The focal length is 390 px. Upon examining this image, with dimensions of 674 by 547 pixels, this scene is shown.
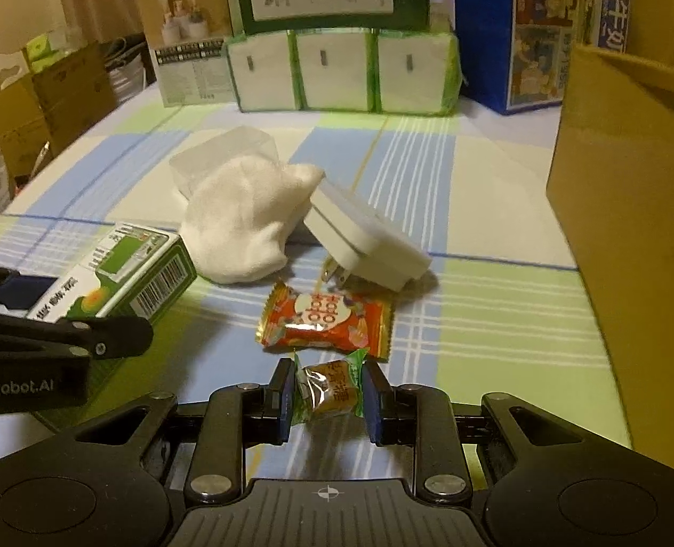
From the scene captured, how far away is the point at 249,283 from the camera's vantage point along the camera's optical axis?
249 mm

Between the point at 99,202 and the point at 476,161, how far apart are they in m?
0.359

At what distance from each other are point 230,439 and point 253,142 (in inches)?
11.71

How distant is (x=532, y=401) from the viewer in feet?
0.580

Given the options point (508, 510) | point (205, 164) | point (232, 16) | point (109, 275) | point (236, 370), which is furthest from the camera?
point (232, 16)

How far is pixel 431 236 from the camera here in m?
0.269

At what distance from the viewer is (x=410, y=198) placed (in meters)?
0.299

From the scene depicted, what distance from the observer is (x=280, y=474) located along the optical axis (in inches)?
6.37

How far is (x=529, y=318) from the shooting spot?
0.213 m

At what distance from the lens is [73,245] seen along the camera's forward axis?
0.298 meters

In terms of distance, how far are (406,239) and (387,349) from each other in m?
0.063

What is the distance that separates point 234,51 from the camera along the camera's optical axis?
39.1 centimetres

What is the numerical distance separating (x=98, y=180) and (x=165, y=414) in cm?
39.0

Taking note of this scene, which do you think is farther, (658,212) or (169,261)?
(169,261)

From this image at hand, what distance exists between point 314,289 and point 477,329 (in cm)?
9.9

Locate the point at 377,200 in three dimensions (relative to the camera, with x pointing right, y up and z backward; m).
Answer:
(0.031, 0.056, -0.302)

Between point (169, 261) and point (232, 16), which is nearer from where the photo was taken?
point (169, 261)

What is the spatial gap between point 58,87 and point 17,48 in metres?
0.802

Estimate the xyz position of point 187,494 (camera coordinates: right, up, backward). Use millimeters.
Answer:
(-24, -35, -54)

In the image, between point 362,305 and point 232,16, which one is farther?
point 232,16

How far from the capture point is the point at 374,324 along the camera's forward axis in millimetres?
209

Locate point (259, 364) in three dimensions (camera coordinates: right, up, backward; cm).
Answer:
(-4.1, -4.8, -20.6)

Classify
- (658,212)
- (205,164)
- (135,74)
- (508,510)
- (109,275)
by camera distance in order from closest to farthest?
(508,510)
(658,212)
(109,275)
(205,164)
(135,74)
